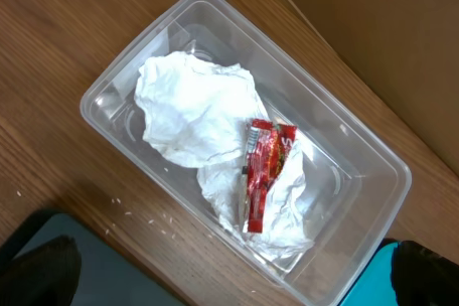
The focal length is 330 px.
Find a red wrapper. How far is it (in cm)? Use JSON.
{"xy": [271, 137], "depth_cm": 40.1}
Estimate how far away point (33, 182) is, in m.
0.372
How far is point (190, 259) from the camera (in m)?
0.396
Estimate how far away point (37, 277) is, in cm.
7.5
